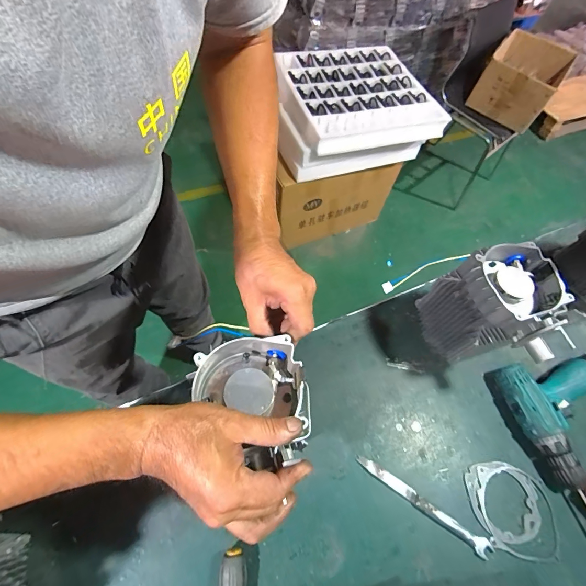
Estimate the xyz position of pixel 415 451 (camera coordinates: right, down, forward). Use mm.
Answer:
(192, 249, 506)

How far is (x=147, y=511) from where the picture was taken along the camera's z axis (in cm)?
43.7

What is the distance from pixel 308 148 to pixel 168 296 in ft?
2.241

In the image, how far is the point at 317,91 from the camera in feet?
3.893

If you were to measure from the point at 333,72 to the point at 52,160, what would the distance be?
1.349 meters

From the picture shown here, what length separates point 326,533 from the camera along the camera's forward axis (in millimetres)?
445

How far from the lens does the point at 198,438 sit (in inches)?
10.18

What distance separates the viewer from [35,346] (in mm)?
453

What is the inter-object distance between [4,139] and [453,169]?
2.217 m

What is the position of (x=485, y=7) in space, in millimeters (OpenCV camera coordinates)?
(899, -1338, 1513)

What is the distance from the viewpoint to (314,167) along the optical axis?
3.696 ft

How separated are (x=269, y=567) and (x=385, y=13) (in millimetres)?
1874

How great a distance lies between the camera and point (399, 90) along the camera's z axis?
4.043ft

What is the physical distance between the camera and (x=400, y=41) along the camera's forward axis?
151.7 centimetres

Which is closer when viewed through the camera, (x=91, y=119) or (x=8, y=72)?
(x=8, y=72)

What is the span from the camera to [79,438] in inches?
9.43

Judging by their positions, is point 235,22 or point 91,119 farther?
point 235,22

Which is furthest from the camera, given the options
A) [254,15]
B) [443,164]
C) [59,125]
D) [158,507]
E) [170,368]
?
[443,164]

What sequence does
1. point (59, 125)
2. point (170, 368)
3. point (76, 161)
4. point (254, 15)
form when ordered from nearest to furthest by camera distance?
point (59, 125) → point (76, 161) → point (254, 15) → point (170, 368)

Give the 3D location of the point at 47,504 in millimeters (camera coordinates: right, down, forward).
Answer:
(-332, 287, 439)

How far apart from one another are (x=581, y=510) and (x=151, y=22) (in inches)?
29.77

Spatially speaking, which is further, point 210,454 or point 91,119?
point 210,454

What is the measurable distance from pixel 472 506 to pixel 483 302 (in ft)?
0.994
